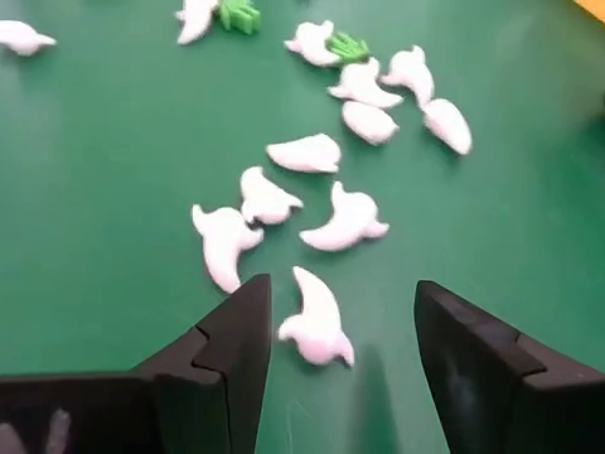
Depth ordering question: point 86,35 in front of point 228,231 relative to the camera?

no

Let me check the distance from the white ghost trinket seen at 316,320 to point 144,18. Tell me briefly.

Best guess: 19.8 cm.

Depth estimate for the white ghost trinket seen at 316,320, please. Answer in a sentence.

It's roughly 13.6 cm from the lens.

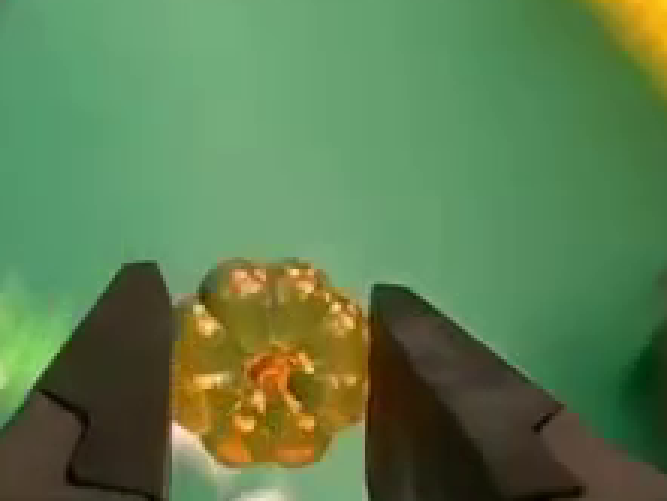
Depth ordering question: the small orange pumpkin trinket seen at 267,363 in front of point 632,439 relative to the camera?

yes

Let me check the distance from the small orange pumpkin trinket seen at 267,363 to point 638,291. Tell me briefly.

Best guess: 16.3 cm.

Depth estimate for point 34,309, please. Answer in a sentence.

It's roughly 21.5 cm from the lens.

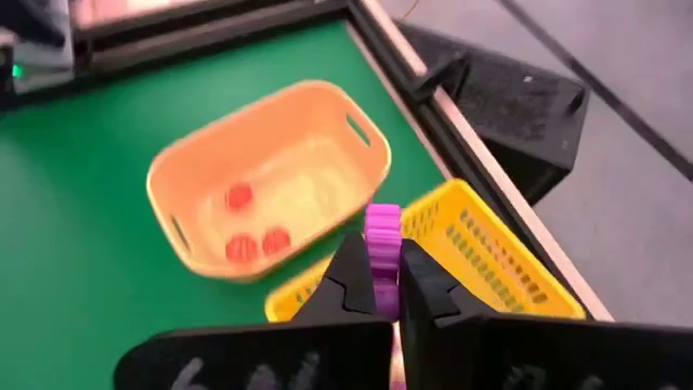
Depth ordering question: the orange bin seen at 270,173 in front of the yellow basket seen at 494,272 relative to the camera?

no

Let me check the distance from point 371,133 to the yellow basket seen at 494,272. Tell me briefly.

Best guess: 13.7 cm.

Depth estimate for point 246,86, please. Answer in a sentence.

It's roughly 35.3 cm from the lens.

